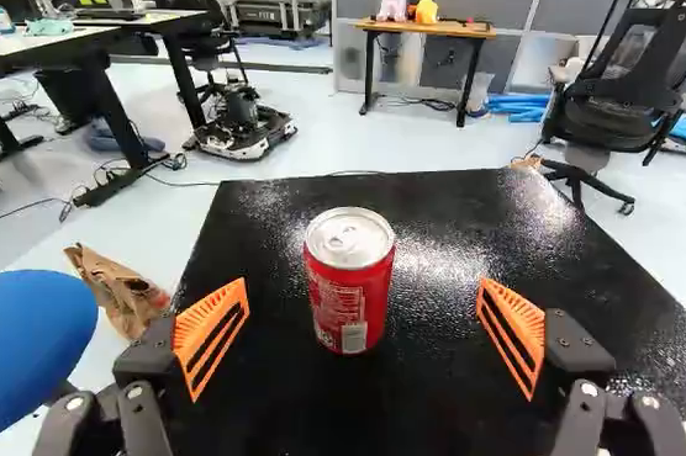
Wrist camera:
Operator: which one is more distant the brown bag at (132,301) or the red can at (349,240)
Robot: brown bag
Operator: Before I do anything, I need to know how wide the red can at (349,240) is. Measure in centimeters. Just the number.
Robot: 4.9
